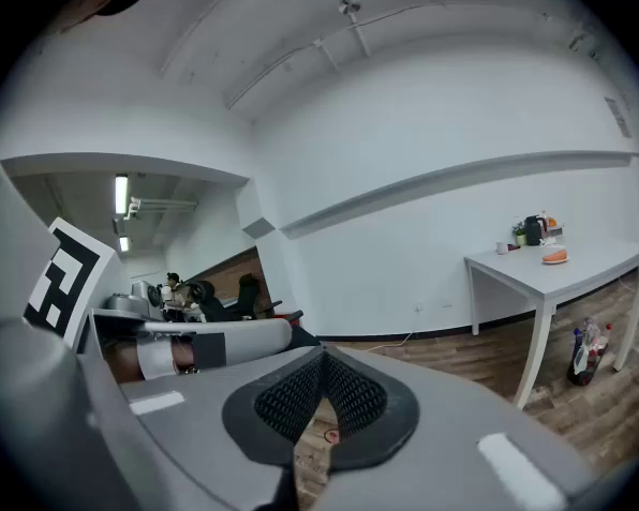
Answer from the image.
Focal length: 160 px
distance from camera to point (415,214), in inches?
~49.4 inches
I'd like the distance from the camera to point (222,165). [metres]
~1.332 metres
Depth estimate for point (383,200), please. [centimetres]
~136.6 centimetres
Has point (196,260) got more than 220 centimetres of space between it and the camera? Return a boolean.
true
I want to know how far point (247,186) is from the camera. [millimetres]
~1654 millimetres
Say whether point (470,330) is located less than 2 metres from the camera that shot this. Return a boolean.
true
